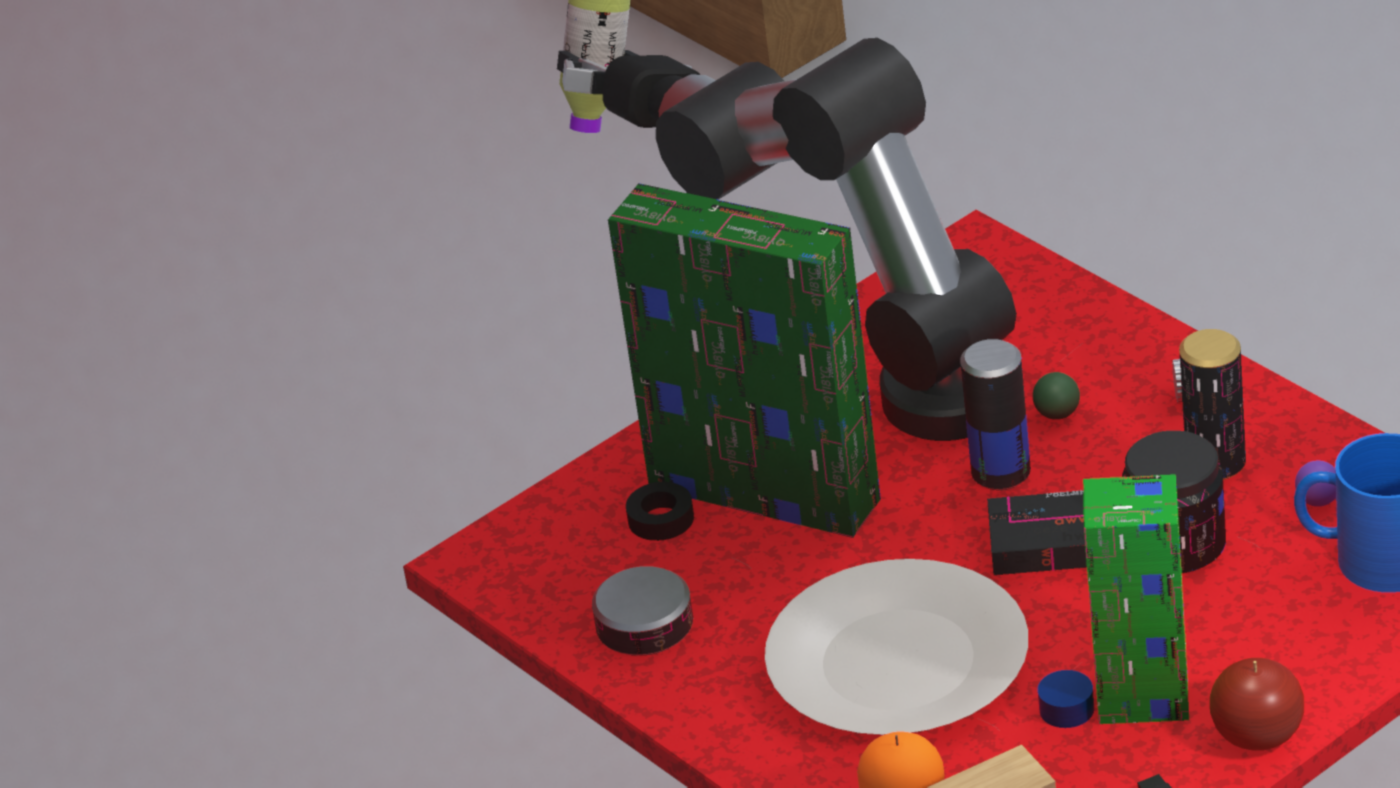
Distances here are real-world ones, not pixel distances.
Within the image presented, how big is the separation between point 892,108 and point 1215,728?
631mm

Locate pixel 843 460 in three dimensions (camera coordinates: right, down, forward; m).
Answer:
(0.124, 0.058, 3.820)

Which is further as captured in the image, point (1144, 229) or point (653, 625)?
point (1144, 229)

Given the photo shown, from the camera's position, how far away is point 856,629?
3.771m

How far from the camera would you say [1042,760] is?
3.622 metres

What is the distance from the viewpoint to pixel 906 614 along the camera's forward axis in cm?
377.9

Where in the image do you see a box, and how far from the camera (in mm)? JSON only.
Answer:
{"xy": [747, 357], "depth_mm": 3799}

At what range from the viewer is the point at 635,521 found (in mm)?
3899

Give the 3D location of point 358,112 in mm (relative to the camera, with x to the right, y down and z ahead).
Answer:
(-441, -364, 5699)

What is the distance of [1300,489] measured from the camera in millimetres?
3742

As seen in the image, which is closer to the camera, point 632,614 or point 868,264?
point 632,614

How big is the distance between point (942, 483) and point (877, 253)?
0.696 ft

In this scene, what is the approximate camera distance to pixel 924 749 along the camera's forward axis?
11.683ft

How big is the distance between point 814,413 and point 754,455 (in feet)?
0.302

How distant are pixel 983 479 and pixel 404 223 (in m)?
1.733

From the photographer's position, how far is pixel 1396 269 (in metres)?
5.187

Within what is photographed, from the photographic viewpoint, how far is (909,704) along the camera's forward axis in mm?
3688

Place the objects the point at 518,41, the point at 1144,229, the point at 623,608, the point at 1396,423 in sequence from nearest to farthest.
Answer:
the point at 623,608
the point at 1396,423
the point at 1144,229
the point at 518,41
